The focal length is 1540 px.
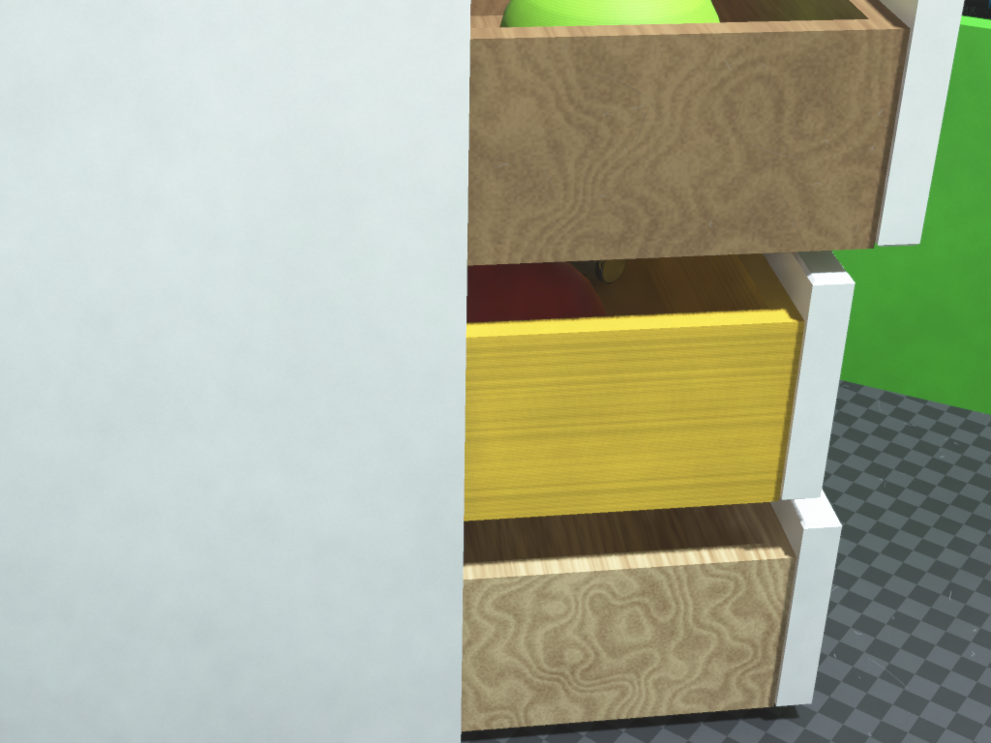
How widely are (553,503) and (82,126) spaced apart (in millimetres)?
174

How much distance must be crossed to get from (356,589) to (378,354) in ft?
0.258

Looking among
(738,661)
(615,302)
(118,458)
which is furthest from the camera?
(615,302)

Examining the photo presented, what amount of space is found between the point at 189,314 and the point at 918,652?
295 mm

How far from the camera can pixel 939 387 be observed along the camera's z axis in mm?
680

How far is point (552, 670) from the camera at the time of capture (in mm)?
486

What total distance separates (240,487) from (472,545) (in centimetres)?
16.8

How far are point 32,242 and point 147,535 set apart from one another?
9.3 centimetres

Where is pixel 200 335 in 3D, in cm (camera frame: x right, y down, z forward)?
(-7.6, -0.9, 39.4)

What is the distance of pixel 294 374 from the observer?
40.4cm

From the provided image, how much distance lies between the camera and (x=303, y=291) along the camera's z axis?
1.286 ft

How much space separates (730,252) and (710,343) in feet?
0.094

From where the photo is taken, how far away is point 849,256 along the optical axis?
26.33 inches

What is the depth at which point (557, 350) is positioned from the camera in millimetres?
425

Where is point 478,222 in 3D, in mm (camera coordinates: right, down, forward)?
(-4, -39, 401)

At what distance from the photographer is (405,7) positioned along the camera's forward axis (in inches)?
14.06

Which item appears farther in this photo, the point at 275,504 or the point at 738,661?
the point at 738,661

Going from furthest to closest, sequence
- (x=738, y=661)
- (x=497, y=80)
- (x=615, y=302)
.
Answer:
(x=615, y=302), (x=738, y=661), (x=497, y=80)

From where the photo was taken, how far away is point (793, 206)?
1.349ft

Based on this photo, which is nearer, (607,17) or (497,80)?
(497,80)

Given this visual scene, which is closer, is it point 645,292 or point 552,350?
point 552,350

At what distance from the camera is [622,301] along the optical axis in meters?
0.562

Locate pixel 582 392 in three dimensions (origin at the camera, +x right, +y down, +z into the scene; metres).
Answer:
(0.024, 0.006, 0.433)
